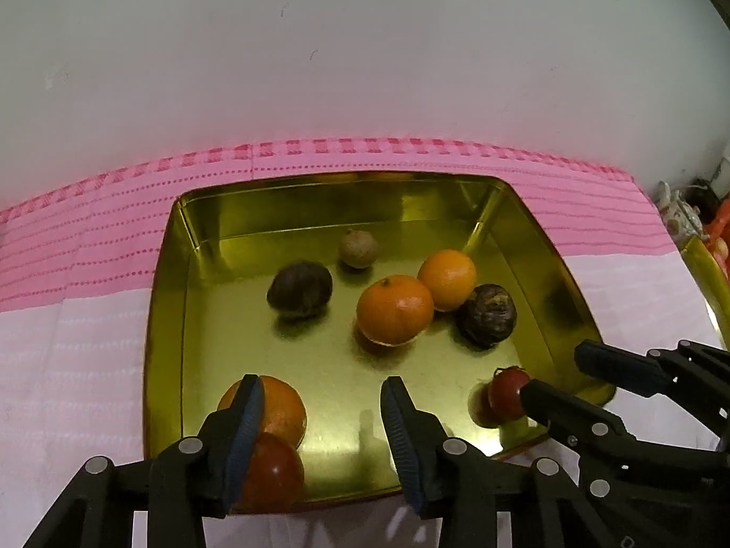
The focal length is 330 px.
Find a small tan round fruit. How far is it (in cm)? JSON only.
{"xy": [358, 247], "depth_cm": 19.7}
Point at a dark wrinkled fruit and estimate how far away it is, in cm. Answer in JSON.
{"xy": [299, 292], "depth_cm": 17.0}
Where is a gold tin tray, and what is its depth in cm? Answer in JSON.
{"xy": [214, 330], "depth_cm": 18.7}
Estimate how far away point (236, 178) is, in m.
0.26
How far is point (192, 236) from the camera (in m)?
0.21
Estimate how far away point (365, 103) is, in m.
0.27
